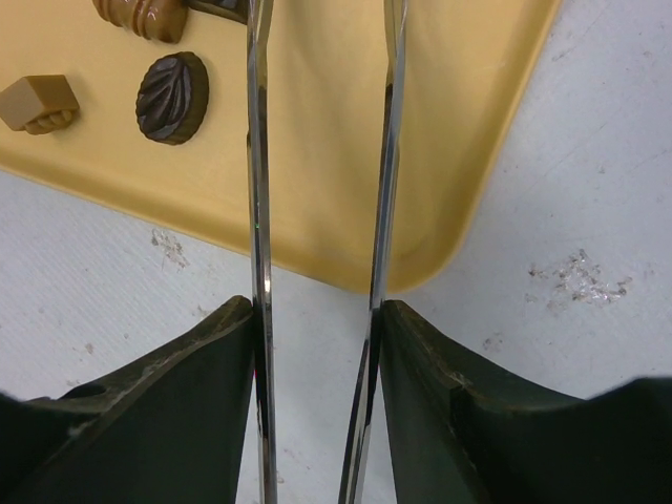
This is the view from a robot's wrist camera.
Measured from the camera, the closer of the spot at pixel (207,416) and the spot at pixel (158,132) is the spot at pixel (207,416).
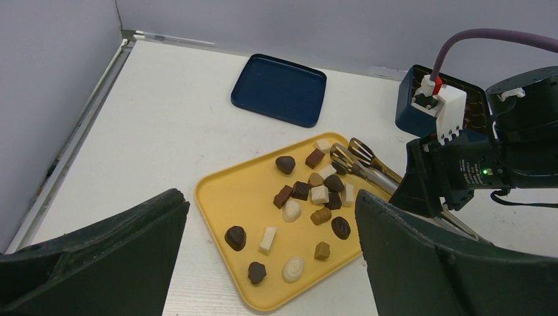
Measured from the camera, the closer of the spot at pixel (266,230) and the spot at pixel (298,35) is the spot at pixel (266,230).
